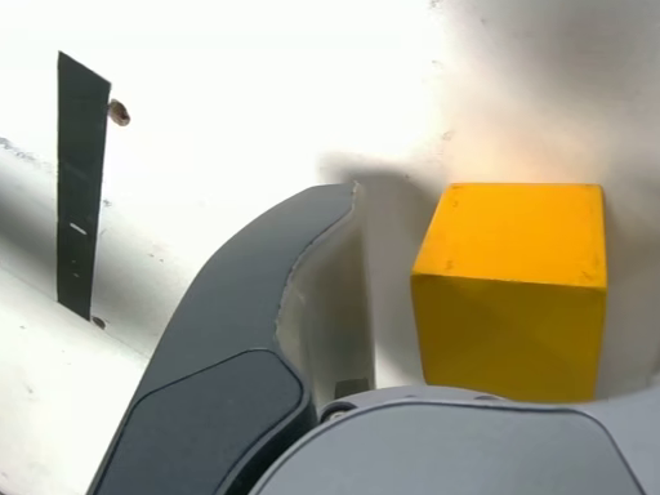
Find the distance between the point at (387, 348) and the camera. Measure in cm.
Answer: 19.1 centimeters
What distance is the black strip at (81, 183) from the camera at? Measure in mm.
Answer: 202 millimeters
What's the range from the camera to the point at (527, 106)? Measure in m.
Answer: 0.118 meters
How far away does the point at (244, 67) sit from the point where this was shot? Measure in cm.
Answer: 14.2 centimeters
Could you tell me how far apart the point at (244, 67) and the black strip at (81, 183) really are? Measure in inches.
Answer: 3.9 inches
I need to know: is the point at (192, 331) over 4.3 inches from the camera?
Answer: no
